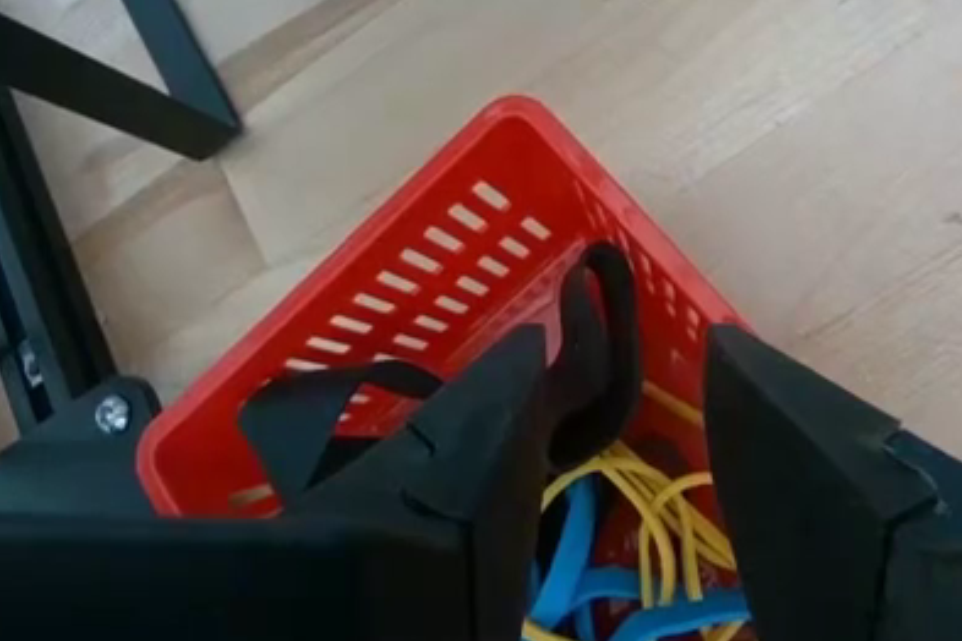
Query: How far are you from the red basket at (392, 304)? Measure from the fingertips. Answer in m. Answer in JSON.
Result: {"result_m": 0.084}
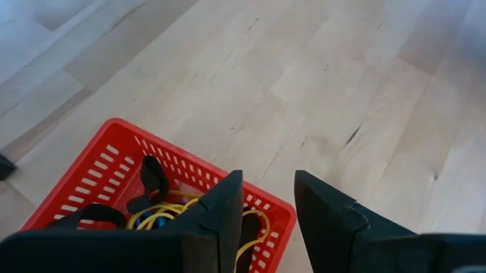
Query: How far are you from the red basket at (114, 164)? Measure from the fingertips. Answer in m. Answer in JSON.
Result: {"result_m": 0.145}
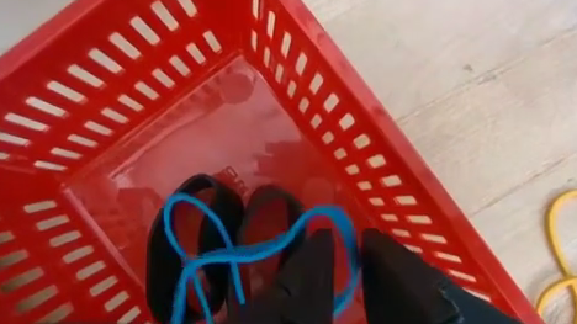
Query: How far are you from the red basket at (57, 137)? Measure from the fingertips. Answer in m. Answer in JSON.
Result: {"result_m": 0.097}
